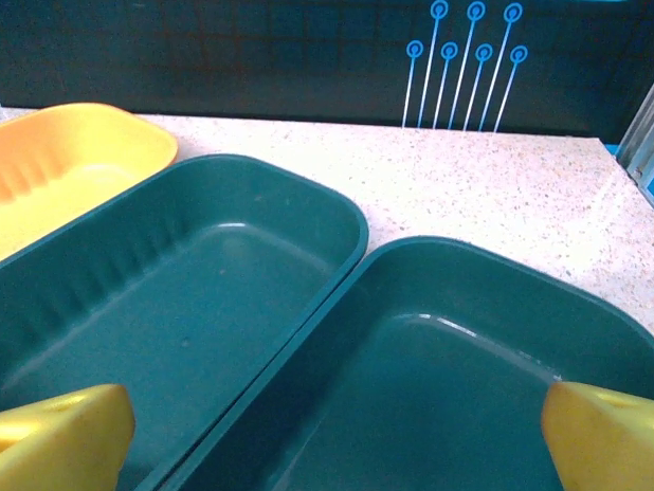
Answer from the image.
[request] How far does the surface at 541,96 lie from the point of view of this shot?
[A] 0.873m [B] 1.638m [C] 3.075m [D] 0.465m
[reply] D
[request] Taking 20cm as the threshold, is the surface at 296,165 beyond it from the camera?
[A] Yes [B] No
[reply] A
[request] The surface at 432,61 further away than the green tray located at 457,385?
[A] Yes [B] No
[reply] A
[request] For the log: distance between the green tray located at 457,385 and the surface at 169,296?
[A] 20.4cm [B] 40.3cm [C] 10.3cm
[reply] A
